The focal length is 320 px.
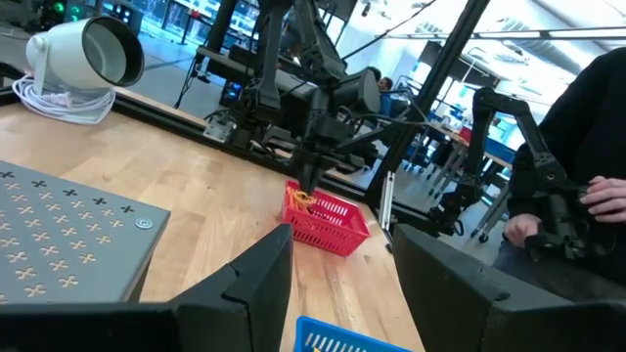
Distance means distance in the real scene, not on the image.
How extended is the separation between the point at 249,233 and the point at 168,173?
182 mm

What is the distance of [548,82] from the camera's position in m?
3.98

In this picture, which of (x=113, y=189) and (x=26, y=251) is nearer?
(x=26, y=251)

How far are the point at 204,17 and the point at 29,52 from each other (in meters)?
4.12

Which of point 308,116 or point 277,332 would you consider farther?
point 308,116

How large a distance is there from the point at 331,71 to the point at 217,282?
0.54 meters

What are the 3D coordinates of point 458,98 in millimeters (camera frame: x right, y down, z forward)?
(1916, -1094, 4224)

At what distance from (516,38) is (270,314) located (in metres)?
4.43

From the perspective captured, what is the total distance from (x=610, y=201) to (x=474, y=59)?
4.37 metres

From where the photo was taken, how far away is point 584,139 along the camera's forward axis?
25.72 inches

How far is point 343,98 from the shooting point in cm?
54.0

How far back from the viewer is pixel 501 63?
4.12 metres

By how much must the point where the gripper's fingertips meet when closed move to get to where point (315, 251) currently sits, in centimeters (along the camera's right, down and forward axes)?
(-1.0, 9.8, 40.7)

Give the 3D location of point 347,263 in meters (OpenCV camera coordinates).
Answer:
(0.054, 0.139, 0.528)

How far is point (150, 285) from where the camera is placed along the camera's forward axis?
1.054 ft

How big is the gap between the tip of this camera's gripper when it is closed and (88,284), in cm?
12.1

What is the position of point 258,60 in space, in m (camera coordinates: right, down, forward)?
(-0.126, -0.268, 0.706)

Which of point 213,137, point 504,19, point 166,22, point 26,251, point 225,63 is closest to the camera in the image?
point 26,251

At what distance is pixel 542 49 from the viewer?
358.7cm

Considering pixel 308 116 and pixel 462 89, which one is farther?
pixel 462 89

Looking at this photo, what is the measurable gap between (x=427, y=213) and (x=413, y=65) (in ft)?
12.11

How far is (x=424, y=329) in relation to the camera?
0.274 ft

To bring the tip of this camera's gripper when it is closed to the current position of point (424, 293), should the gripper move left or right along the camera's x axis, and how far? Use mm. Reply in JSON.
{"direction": "right", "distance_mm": 18}

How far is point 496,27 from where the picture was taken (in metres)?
3.61

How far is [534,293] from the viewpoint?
60 millimetres

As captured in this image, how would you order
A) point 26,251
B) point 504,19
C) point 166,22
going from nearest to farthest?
point 26,251 → point 504,19 → point 166,22

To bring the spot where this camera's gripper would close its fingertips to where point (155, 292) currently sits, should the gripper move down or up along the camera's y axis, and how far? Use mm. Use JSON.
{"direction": "down", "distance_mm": 94}
